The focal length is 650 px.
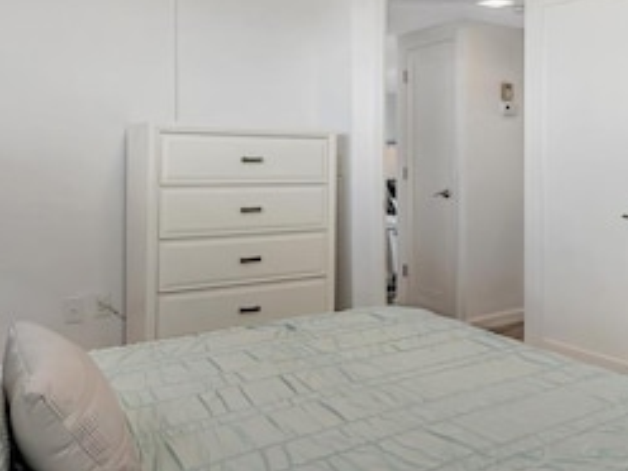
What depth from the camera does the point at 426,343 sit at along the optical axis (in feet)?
5.85

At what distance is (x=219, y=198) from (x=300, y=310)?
0.65 meters

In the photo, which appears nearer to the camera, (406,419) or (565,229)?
(406,419)

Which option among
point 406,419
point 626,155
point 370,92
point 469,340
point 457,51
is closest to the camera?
point 406,419

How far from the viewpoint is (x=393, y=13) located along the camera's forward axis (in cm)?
451

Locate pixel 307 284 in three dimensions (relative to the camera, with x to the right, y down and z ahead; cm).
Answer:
(0, 21, 314)

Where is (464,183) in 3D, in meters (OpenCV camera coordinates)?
(1.09, -0.38, 4.48)

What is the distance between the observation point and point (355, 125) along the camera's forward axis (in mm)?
3293

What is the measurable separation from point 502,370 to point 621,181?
149 centimetres

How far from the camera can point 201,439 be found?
128 cm

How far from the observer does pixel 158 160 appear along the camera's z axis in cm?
278

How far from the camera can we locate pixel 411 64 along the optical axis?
16.2ft

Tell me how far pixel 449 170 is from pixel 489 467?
369 centimetres

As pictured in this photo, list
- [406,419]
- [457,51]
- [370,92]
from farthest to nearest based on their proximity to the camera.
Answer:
1. [457,51]
2. [370,92]
3. [406,419]

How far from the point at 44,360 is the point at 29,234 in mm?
2085

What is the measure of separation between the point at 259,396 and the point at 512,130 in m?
3.76

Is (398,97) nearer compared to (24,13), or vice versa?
(24,13)

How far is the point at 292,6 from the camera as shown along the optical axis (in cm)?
355

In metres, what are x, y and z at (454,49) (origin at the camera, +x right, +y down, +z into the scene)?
(1.03, -1.36, 4.48)

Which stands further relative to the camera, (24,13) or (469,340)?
(24,13)

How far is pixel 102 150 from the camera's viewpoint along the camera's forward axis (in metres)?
3.16

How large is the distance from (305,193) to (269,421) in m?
1.85

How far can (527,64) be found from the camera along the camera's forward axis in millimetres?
3018
